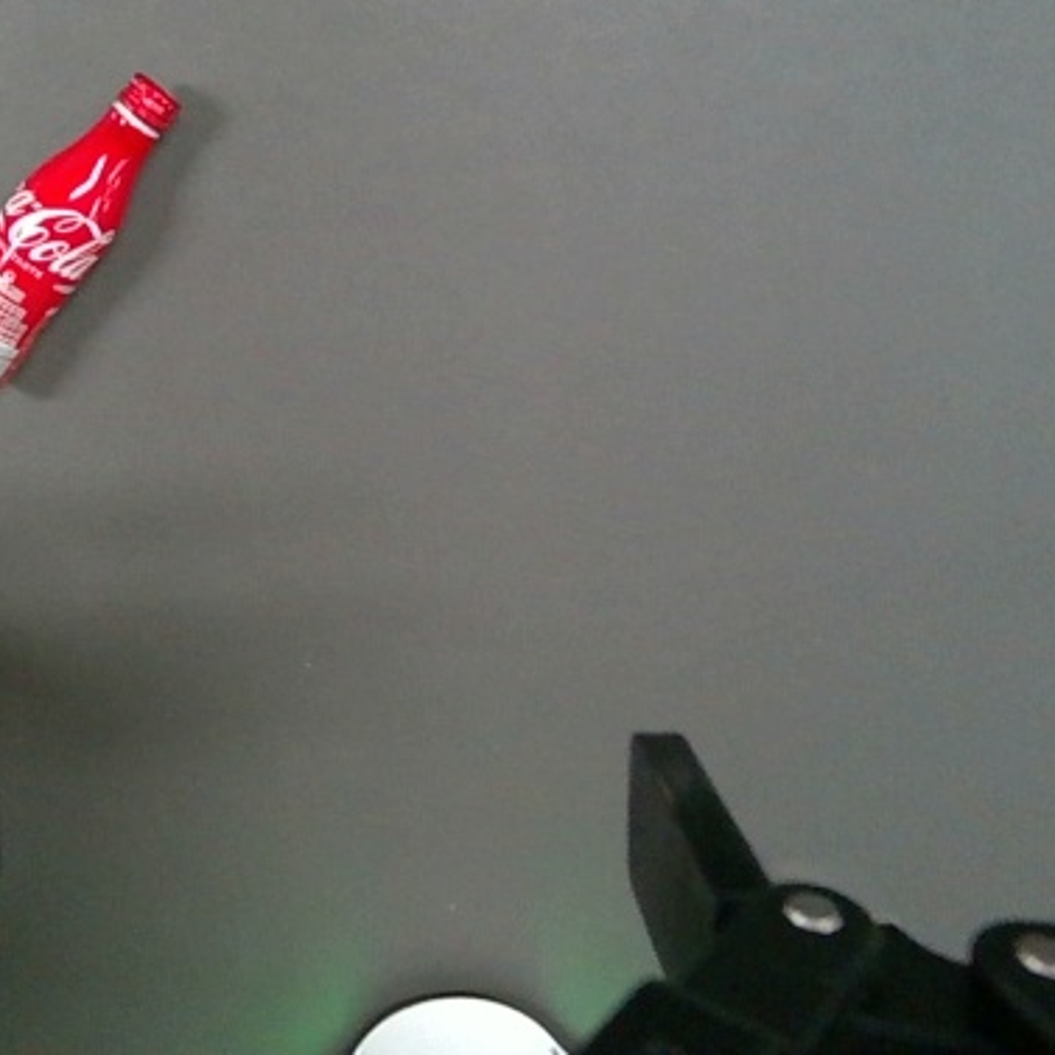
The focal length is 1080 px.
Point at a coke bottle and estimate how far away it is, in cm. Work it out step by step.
Pixel: (54, 228)
Edge pixels: (6, 203), (91, 267)
Span in the image = √((91 - 6)² + (267 - 203)²) = 106 px
Real span ≈ 5.0 cm
Depth = focal length · real span / span in the image = 1080 · 5.0 / 106 = 50.9 cm
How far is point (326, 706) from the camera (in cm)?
62.8
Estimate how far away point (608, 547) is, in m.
0.609
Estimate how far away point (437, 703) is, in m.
0.627
